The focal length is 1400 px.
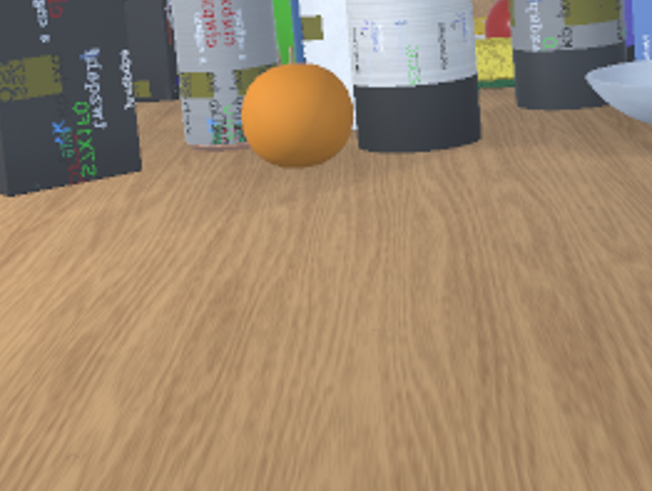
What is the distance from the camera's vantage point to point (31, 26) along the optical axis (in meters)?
0.798

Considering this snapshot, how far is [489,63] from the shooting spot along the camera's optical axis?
1.061m

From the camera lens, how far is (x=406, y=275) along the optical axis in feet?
1.865

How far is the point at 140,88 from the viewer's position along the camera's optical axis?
3.856 ft

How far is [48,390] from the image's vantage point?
0.467 meters

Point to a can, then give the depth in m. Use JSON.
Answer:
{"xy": [220, 43], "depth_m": 0.876}

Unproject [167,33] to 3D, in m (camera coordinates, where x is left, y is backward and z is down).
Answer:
(0.131, -1.154, -0.176)

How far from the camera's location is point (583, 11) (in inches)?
36.17

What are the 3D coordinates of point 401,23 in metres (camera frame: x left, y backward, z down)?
(-0.044, -0.814, -0.129)

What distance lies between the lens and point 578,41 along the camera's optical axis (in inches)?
36.34

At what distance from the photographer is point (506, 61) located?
1.057m

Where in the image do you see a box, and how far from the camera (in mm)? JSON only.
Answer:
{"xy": [46, 36], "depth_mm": 804}
